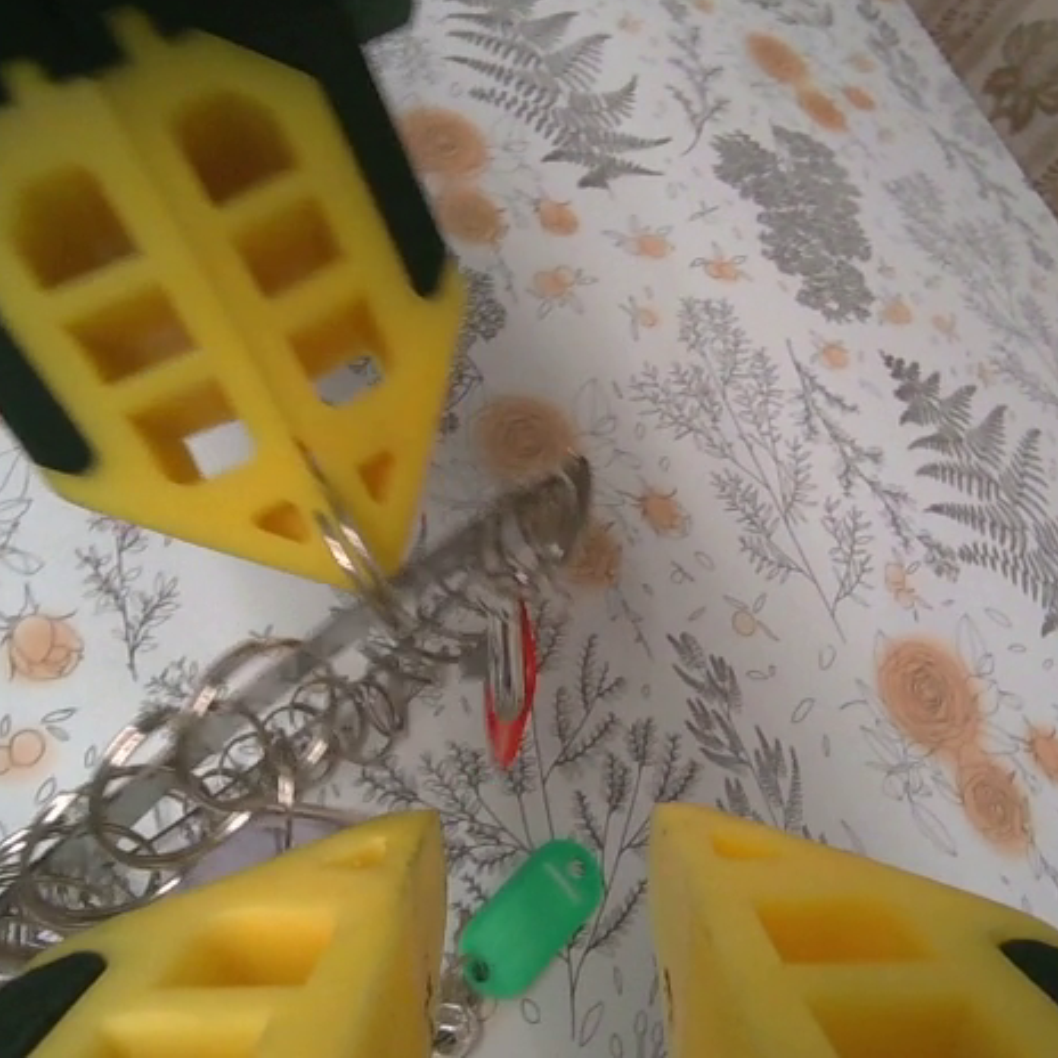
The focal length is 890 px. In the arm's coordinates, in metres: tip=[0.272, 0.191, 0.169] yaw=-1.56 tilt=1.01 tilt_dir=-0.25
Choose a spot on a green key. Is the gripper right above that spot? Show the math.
Green key: at (514, 938)
Where the gripper would land: (315, 949)
Offset right in the picture: about 0.049 m
Offset up in the picture: about 0.002 m
Picture right, in the arm's axes = (cos(yaw), sin(yaw)) = (cos(-1.56), sin(-1.56)) = (0.011, -1.000)
Picture up, in the arm's axes = (-sin(yaw), cos(yaw)) = (1.000, 0.011)
Move = offset right * picture right + offset up * picture up = 0.049 * (0.011, -1.000) + 0.002 * (1.000, 0.011) = (0.003, -0.049) m
Goal = tip + move = (0.272, 0.191) + (0.003, -0.049) = (0.275, 0.142) m
Distance to move = sqrt(0.003^2 + (-0.049)^2) = 0.049 m
Lined up (within 0.02 m)? 0.049 >= 0.02, so no
